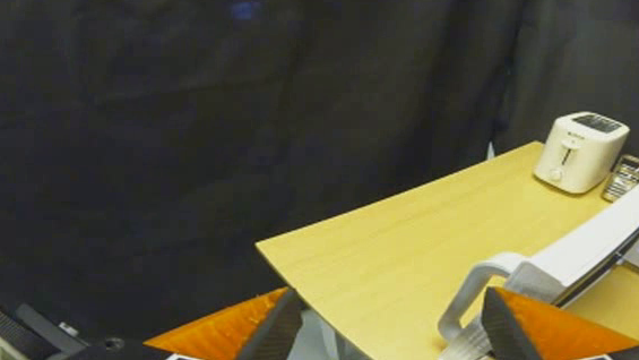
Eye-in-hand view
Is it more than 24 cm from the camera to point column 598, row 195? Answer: yes
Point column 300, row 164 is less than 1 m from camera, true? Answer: yes
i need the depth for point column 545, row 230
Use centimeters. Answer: Roughly 49.4 cm.
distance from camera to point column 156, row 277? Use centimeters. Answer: The depth is 67.3 cm.
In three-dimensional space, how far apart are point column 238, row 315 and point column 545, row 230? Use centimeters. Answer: That's roughly 54.3 cm.
